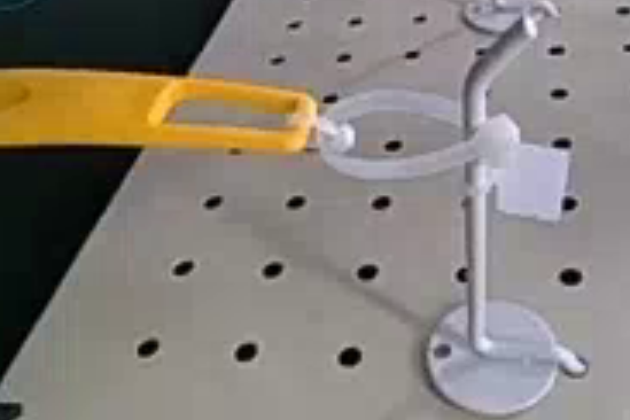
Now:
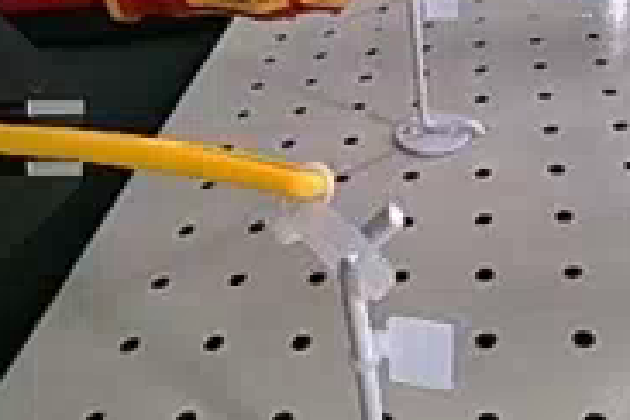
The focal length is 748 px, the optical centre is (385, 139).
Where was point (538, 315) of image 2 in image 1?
[618, 182]
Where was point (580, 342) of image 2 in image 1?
out of view
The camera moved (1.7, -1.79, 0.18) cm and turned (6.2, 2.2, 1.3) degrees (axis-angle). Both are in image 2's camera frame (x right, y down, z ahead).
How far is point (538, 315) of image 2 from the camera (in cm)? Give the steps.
In image 1: (618, 182)
Lens distortion: small
With the camera's turn undone = (618, 182) rotated by (-6.2, -2.2, -1.3) degrees = (591, 258)
Shift in y = 258 − 315 = -57 px
Pixels from centre = 258 − 139 = 119 px
Depth = (focal length × move down − pixels from centre × move ahead) ÷ shift = (748 × (-1.79) − 119 × 0.18) ÷ (-57) = (-1338.92 − 21.42) ÷ (-57) = -1360.34 ÷ (-57) = 23.9 cm
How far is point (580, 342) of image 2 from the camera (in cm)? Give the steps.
In image 1: out of view, so can't triangulate
Estimated depth ≈ 22.5 cm
